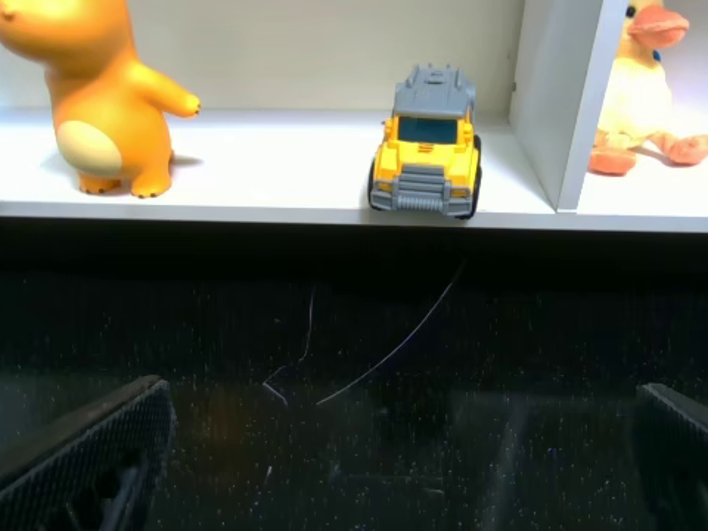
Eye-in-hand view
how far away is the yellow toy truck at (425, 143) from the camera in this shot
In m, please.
0.254 metres.
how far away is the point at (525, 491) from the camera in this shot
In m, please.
0.237 metres.
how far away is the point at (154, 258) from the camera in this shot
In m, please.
0.425 metres.
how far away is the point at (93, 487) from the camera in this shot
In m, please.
0.078 metres.
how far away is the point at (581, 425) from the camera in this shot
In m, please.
0.268 metres.
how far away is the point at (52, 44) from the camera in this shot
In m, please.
0.246 metres.
